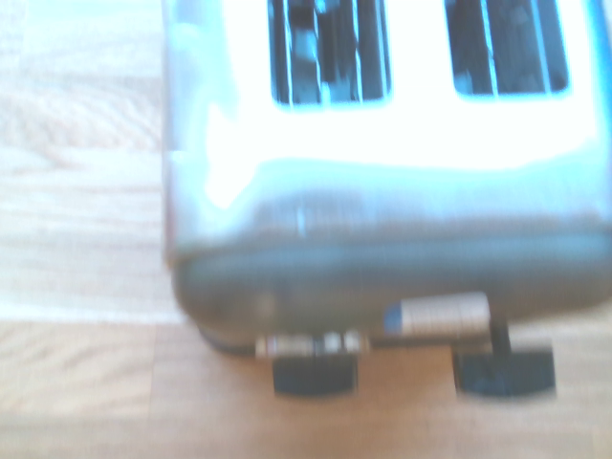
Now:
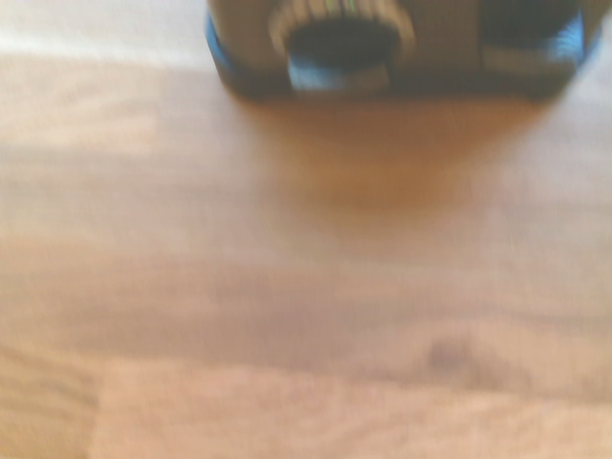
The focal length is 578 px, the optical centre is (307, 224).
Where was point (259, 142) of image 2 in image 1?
[244, 395]
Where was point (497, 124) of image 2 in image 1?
[447, 367]
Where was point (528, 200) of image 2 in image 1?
[477, 437]
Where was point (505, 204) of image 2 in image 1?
[458, 441]
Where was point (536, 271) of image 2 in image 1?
out of view
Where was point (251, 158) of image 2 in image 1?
[238, 411]
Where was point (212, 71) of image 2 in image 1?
[197, 331]
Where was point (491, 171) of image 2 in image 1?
[444, 411]
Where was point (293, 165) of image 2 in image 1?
[275, 416]
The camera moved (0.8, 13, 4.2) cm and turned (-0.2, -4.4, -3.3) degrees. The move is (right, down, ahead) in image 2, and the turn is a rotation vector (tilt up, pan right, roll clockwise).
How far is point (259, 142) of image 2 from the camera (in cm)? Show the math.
In image 1: (244, 395)
Lens distortion: small
Without the rotation = (244, 395) rotated by (0.2, 4.4, 3.3) degrees = (279, 389)
Disparity in y = 389 - 142 = 247 px
Pixels from centre = 389 - 224 = 165 px
Depth = (focal length * move down - pixels from centre * move ahead) / disparity = (578 * 13 - 165 * 4.2) / 247 = (7514 - 693) / 247 = 6821 / 247 = 27.6 cm
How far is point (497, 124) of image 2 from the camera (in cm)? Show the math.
In image 1: (447, 367)
Lens distortion: small
Without the rotation = (447, 367) rotated by (0.2, 4.4, 3.3) degrees = (486, 377)
Disparity in y = 377 - 124 = 253 px
Pixels from centre = 377 - 224 = 153 px
Depth = (focal length * move down - pixels from centre * move ahead) / disparity = (578 * 13 - 153 * 4.2) / 253 = (7514 - 642.6) / 253 = 6871.4 / 253 = 27.2 cm
